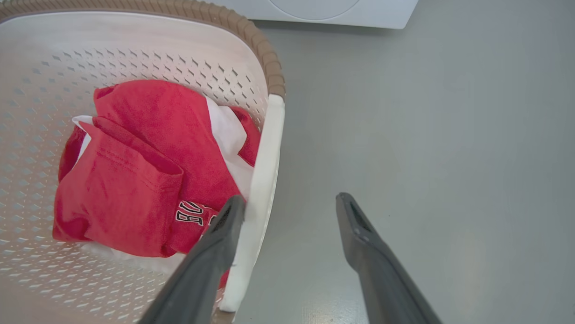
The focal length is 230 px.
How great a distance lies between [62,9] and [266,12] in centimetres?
17.8

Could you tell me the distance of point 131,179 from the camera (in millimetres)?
190

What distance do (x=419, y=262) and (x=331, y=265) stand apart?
0.092 metres

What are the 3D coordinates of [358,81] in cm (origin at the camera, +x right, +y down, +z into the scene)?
(8.6, -9.7, 27.6)

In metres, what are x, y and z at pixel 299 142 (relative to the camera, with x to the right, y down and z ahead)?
(0.014, -0.023, 0.269)

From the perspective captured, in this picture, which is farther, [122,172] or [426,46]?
[426,46]

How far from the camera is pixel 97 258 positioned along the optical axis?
0.755 ft

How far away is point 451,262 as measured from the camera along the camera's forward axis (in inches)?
9.29

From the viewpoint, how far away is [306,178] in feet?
0.860

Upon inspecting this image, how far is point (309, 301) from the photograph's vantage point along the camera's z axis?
23.8 centimetres

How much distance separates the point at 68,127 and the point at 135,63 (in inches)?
4.77

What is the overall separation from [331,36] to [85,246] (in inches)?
14.56

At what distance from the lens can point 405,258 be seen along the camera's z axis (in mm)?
241

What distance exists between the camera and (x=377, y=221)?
250 millimetres

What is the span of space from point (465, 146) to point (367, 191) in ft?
0.393

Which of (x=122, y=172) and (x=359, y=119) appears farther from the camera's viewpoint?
(x=359, y=119)

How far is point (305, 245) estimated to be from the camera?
25.0 centimetres

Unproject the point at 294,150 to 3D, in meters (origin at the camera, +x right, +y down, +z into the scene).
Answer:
(0.009, -0.013, 0.268)

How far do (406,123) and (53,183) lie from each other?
400 mm

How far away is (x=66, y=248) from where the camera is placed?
0.749 feet
